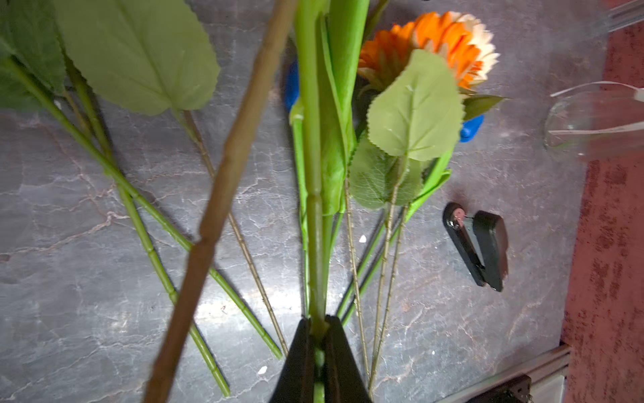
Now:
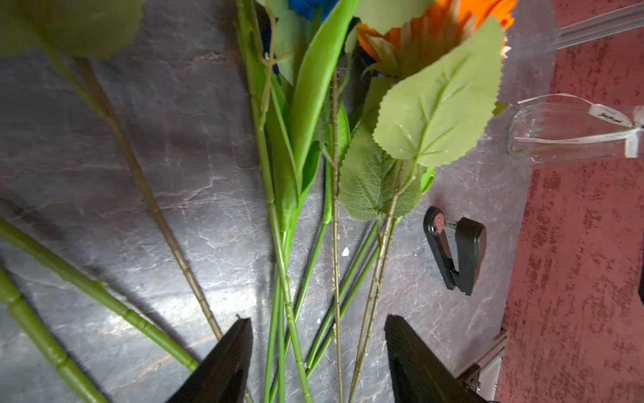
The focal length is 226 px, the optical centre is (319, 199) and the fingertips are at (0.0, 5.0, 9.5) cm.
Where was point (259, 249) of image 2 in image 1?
[290, 231]
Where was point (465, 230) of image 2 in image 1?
[480, 221]
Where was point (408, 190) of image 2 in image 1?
[408, 182]
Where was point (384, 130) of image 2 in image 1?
[377, 134]
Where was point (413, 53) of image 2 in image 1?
[389, 74]
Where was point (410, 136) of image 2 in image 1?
[399, 137]
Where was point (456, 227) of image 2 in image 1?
[473, 219]
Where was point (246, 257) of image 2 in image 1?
[281, 236]
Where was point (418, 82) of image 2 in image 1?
[390, 95]
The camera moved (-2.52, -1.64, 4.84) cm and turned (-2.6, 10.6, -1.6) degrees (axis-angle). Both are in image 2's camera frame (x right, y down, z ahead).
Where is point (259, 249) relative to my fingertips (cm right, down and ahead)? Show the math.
Same point in image 1: (290, 231)
Lens distortion: small
Corrected for the turn = (290, 231) rotated by (2.6, -10.6, 1.6) degrees = (245, 220)
Shift in y = 220 - 249 = -29 px
Pixels from centre = 220 - 199 = 21 px
Depth = (focal length × move down - pixels from centre × move ahead) / shift = (226 × (-1.64) - 21 × 4.84) / (-29) = (-370.64 - 101.64) / (-29) = -472.28 / (-29) = 16.3 cm
Right of the camera ≈ -4.3 cm
Down from the camera ≈ 3.4 cm
From the fingertips = (right, down, depth) - fingertips = (-4.3, 3.4, 16.3) - (0.0, 5.0, 9.5) = (-4.3, -1.6, 6.8) cm
Between the fingers? no
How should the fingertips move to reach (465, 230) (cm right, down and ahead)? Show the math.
Same point in image 1: (480, 221)
Lens distortion: small
Corrected for the turn = (480, 221) rotated by (2.6, -10.6, 1.6) degrees = (423, 212)
Shift in x = 423 - 465 = -42 px
Pixels from centre = 423 - 319 = 104 px
Depth = (focal length × move right - pixels from centre × move ahead) / shift = (226 × (-2.52) - 104 × 4.84) / (-42) = (-569.52 - 503.36) / (-42) = -1072.88 / (-42) = 25.5 cm
Right of the camera ≈ 16.5 cm
Down from the camera ≈ 3.2 cm
From the fingertips = (right, down, depth) - fingertips = (16.5, 3.2, 25.5) - (0.0, 5.0, 9.5) = (16.5, -1.8, 16.0) cm
Between the fingers? no
